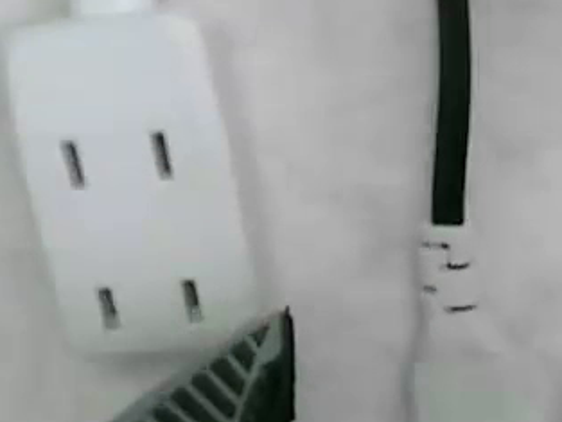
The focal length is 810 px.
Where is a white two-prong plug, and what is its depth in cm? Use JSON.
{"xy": [469, 392], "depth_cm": 15.1}
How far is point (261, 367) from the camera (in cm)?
11.4
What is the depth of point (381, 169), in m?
0.141
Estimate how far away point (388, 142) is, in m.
0.139
